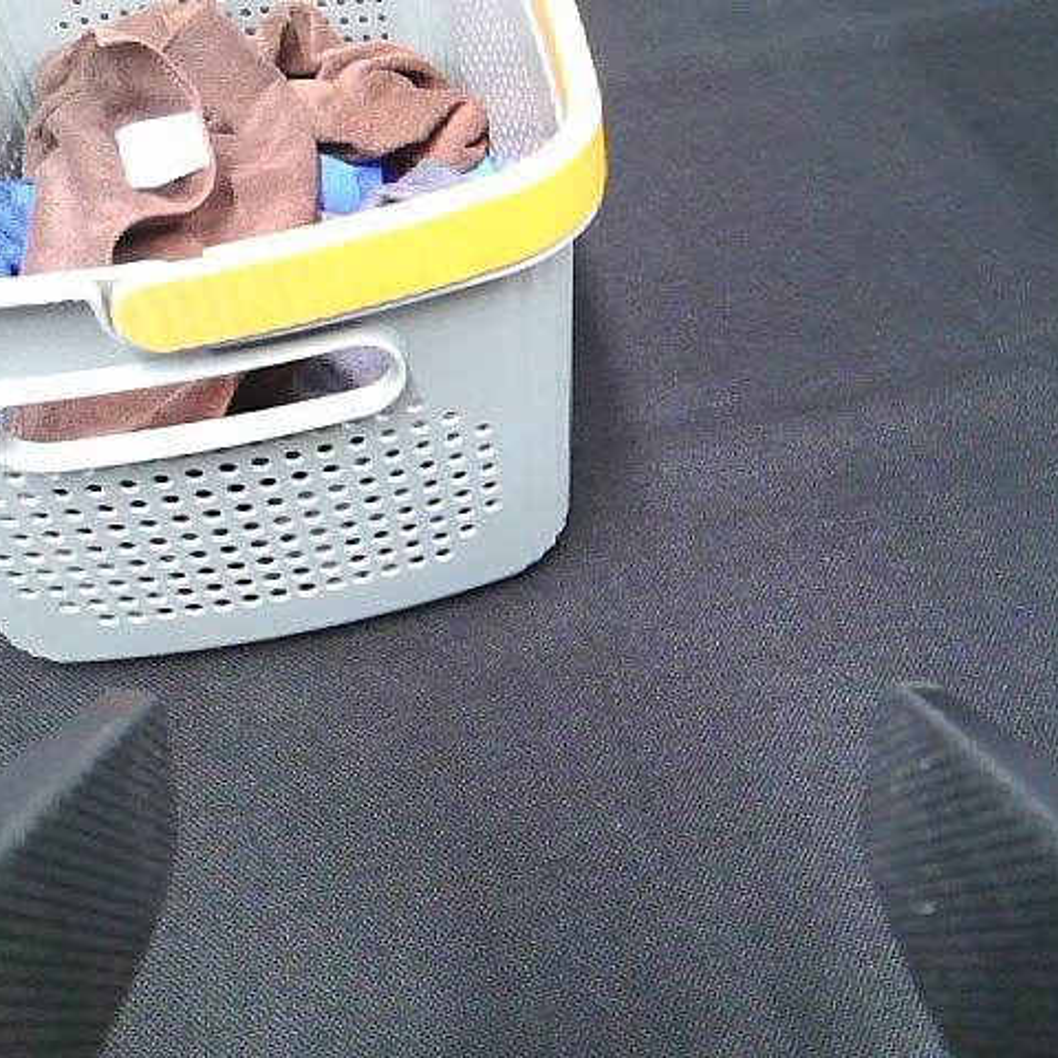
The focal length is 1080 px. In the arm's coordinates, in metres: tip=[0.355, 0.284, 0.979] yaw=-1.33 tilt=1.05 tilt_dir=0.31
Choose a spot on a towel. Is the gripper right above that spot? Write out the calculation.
Towel: pixel (126, 166)
Going straight down, the gripper lands: below the picture
Offset right in the picture: about -0.177 m
Offset up in the picture: about 0.344 m
Picture right, in the arm's axes = (cos(yaw), sin(yaw)) = (cos(-1.33), sin(-1.33)) = (0.238, -0.971)
Picture up, in the arm's axes = (-sin(yaw), cos(yaw)) = (0.971, 0.238)
Move = offset right * picture right + offset up * picture up = -0.177 * (0.238, -0.971) + 0.344 * (0.971, 0.238) = (0.292, 0.254) m
Goal = tip + move = (0.355, 0.284) + (0.292, 0.254) = (0.647, 0.538) m
Length of the move = sqrt(0.292^2 + 0.254^2) = 0.387 m
Lined up (within 0.02 m)? 0.387 >= 0.02, so no
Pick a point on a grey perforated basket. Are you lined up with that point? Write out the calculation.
Grey perforated basket: pixel (258, 532)
Going straight down, the gripper lands: below the picture
Offset right in the picture: about -0.103 m
Offset up in the picture: about 0.168 m
Picture right, in the arm's axes = (cos(yaw), sin(yaw)) = (cos(-1.33), sin(-1.33)) = (0.238, -0.971)
Picture up, in the arm's axes = (-sin(yaw), cos(yaw)) = (0.971, 0.238)
Move = offset right * picture right + offset up * picture up = -0.103 * (0.238, -0.971) + 0.168 * (0.971, 0.238) = (0.139, 0.140) m
Goal = tip + move = (0.355, 0.284) + (0.139, 0.140) = (0.494, 0.424) m
Length of the move = sqrt(0.139^2 + 0.140^2) = 0.197 m
Lined up (within 0.02 m)? 0.197 >= 0.02, so no
